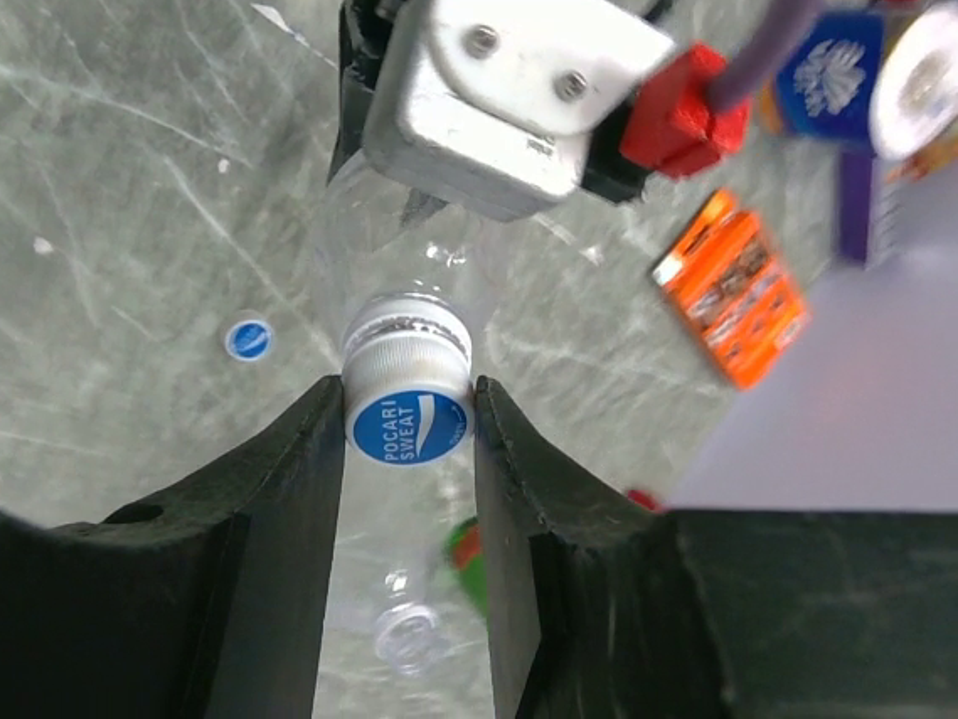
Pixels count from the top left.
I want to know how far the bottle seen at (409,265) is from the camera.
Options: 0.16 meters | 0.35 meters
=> 0.16 meters
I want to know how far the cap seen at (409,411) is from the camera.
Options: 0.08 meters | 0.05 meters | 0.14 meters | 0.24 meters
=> 0.14 meters
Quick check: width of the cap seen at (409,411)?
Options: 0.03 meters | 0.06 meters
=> 0.03 meters
